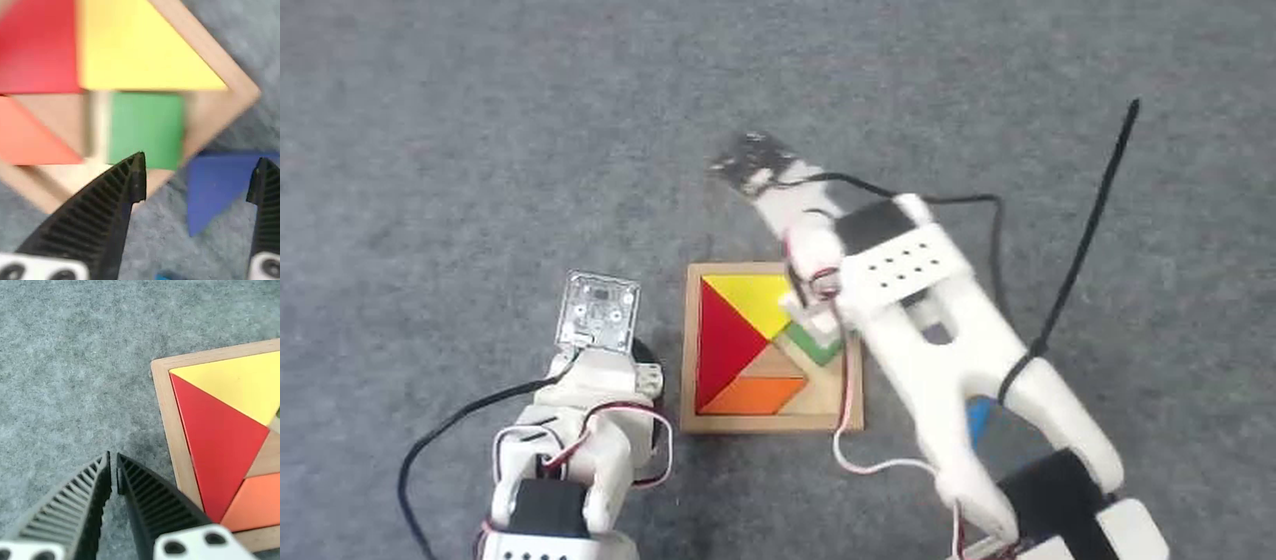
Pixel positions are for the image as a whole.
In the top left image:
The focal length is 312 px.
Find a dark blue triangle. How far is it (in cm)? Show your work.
Location: (217, 180)
Edge pixels: (198, 155), (237, 197)
Size in pixels = sqrt((237 - 198)^2 + (197 - 155)^2) = 57 px
Physical size: about 3.3 cm
Depth = focal length * physical size / size in pixels = 312 * 3.3 / 57 = 18.1 cm
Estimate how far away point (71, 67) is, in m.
0.147
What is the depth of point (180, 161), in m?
0.161
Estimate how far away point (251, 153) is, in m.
0.171
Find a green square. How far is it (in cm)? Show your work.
Location: (146, 129)
Edge pixels: (109, 127), (183, 132)
Size in pixels = sqrt((183 - 109)^2 + (132 - 127)^2) = 74 px
Physical size: about 3.7 cm
Depth = focal length * physical size / size in pixels = 312 * 3.7 / 74 = 15.6 cm
